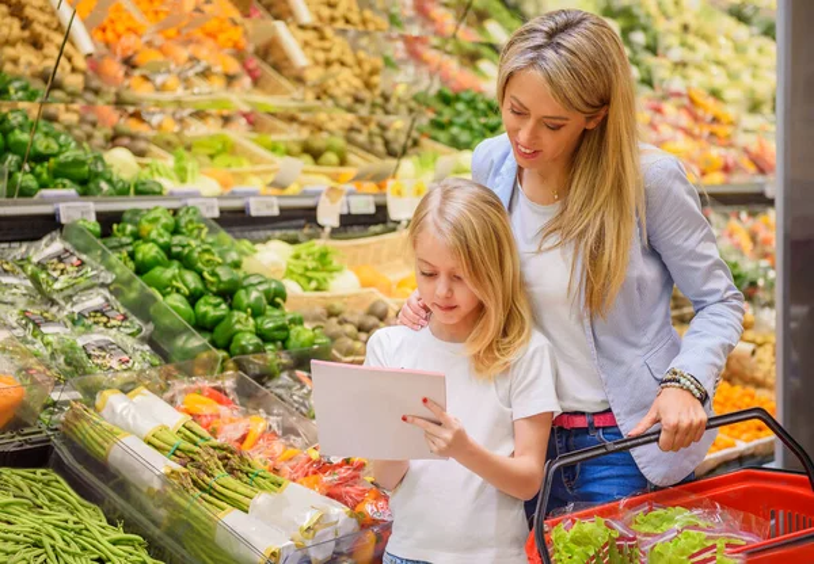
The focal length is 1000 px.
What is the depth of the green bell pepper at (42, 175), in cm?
423.8
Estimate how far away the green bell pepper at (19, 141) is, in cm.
417.2
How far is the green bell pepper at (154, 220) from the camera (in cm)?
434.0
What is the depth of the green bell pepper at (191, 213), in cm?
450.4
